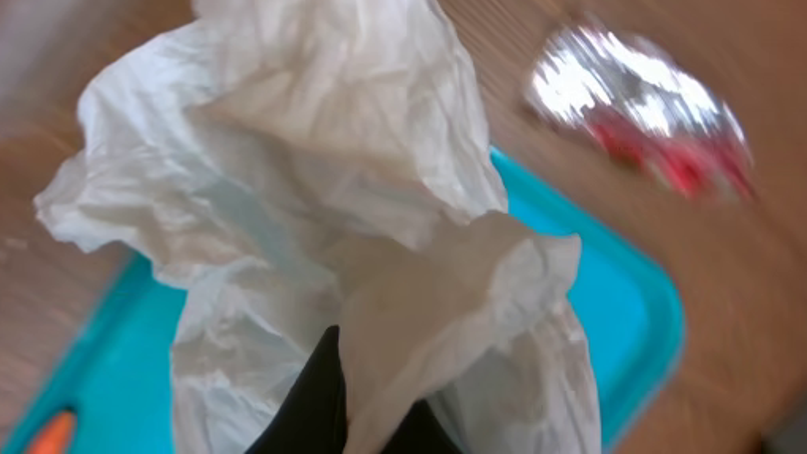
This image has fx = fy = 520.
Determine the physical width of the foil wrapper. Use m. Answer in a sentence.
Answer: My estimate is 0.064 m.
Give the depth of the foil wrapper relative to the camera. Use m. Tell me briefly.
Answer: 0.303 m, roughly.
